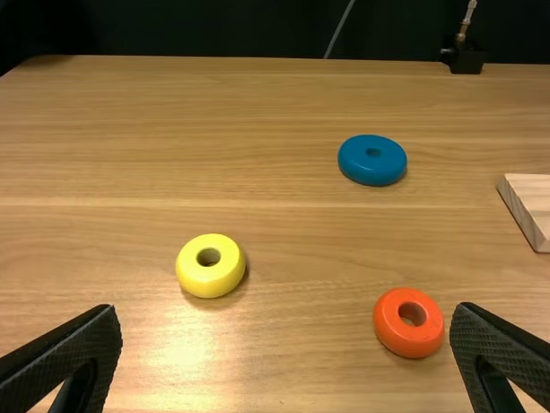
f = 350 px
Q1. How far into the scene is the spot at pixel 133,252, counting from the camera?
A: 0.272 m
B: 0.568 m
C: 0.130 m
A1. A

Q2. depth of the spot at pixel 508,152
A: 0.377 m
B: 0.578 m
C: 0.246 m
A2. A

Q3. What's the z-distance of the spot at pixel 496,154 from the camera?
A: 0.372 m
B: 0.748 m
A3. A

